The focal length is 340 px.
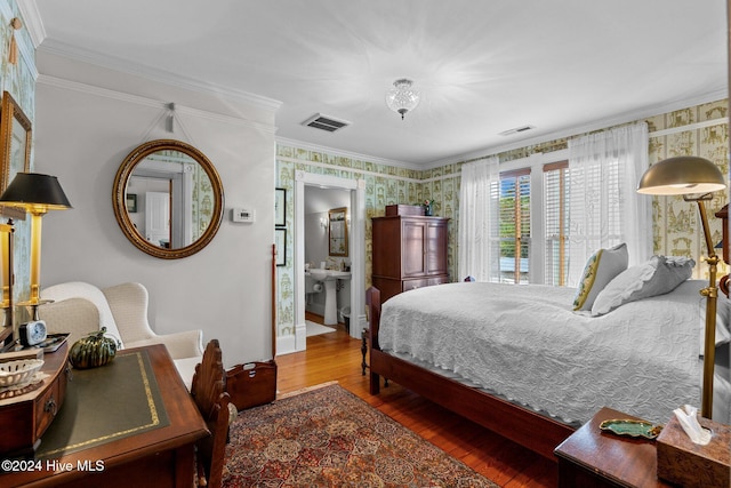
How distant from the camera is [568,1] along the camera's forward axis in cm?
181

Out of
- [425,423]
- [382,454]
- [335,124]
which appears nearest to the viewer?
[382,454]

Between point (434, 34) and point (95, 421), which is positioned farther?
point (434, 34)

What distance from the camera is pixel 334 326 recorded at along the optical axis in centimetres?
557

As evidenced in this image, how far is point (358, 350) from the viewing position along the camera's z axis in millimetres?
4277

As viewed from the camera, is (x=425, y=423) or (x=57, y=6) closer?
(x=57, y=6)

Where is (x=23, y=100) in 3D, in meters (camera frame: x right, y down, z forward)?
(-1.94, -0.82, 1.95)

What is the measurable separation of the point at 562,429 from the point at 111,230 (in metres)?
3.09

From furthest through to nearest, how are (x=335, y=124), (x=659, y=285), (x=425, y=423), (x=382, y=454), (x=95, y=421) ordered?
(x=335, y=124), (x=425, y=423), (x=382, y=454), (x=659, y=285), (x=95, y=421)

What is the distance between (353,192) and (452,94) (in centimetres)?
232

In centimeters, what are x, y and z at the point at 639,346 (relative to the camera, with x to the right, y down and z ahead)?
(123, 46, 154)

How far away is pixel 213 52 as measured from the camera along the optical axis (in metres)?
2.30

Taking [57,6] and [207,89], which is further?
[207,89]

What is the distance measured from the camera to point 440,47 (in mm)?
2215

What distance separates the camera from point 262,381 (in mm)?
2721

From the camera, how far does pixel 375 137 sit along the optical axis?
163 inches

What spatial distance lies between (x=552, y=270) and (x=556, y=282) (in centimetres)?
15

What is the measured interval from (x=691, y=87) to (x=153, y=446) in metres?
4.15

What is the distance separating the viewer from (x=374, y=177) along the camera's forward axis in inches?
201

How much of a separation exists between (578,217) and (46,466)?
429 centimetres

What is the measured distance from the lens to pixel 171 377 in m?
1.40

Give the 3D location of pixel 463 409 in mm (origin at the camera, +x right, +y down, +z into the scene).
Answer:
(634, 1075, 2225)

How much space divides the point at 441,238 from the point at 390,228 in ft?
2.86
